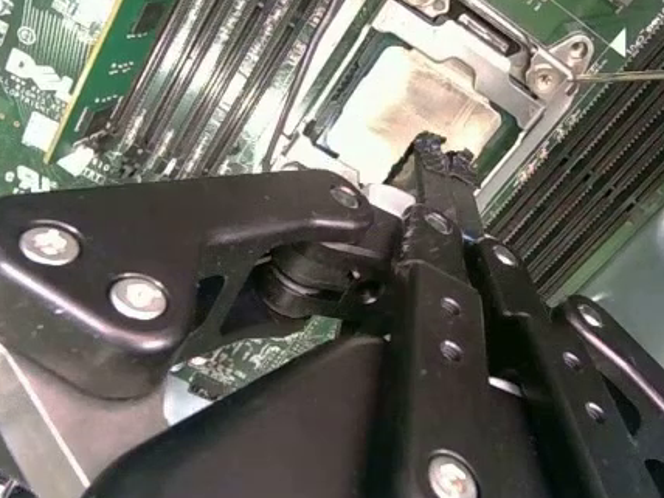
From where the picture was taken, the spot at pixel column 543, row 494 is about 0.075m away.
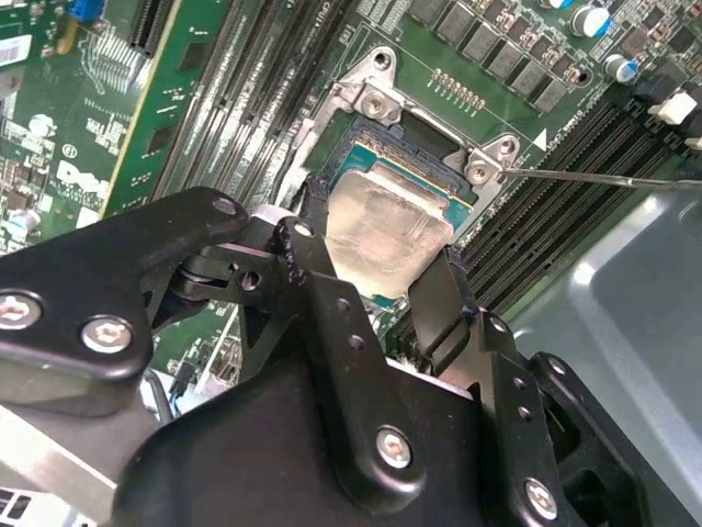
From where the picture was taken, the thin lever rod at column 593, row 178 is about 0.125m away.
